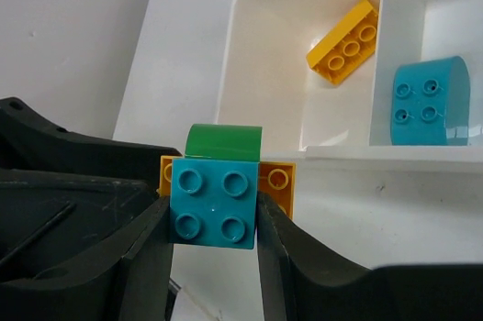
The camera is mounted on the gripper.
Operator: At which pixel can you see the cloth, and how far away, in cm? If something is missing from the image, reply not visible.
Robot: not visible
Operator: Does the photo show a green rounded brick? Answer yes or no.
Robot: Yes.
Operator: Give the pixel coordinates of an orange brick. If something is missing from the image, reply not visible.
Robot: [276, 184]
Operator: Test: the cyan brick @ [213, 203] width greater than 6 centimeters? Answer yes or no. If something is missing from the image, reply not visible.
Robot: No.
